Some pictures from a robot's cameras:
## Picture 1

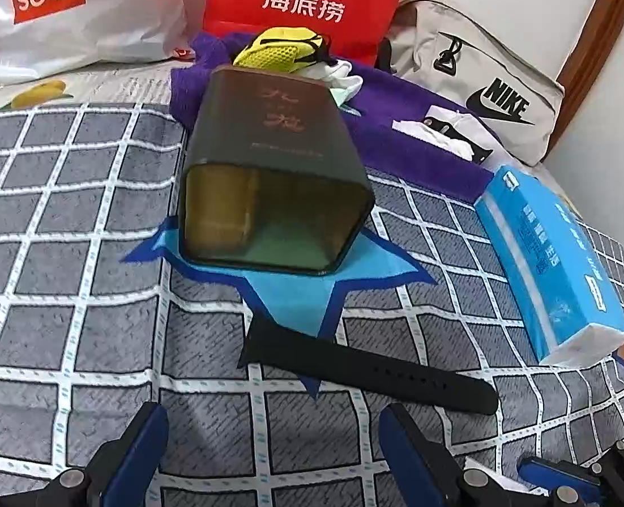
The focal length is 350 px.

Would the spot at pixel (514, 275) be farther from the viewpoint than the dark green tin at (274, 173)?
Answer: yes
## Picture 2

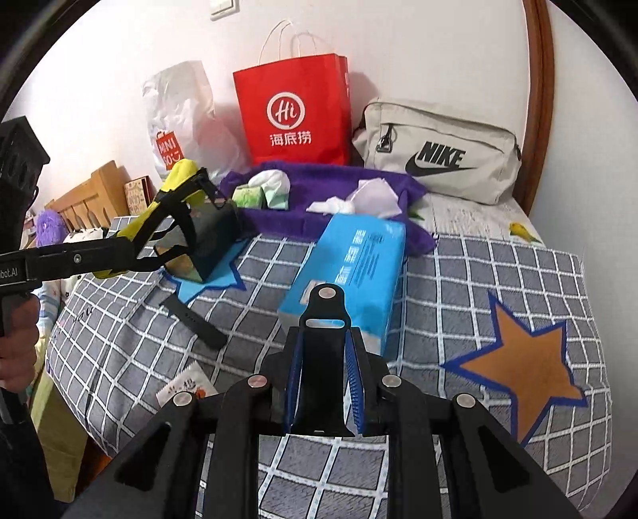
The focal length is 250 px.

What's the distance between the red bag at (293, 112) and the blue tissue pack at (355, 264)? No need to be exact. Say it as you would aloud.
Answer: thirty-nine centimetres
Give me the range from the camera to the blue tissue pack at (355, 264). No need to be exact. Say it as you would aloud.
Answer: twenty-two centimetres
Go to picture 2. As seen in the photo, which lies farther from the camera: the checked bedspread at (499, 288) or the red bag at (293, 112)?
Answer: the red bag
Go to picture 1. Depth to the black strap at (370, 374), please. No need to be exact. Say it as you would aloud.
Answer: fifteen centimetres
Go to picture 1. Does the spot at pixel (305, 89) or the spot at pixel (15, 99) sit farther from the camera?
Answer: the spot at pixel (15, 99)
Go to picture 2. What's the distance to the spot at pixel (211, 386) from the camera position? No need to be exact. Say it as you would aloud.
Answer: twenty centimetres
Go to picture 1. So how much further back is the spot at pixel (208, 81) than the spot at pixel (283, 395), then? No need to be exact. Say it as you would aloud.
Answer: five centimetres
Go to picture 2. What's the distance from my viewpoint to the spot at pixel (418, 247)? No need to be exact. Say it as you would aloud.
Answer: thirty-one centimetres
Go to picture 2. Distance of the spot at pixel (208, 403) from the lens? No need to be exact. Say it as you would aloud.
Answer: seven centimetres
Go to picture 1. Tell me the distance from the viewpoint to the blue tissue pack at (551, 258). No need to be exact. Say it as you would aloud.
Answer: twenty centimetres
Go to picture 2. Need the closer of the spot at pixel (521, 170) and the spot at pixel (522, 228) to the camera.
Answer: the spot at pixel (522, 228)
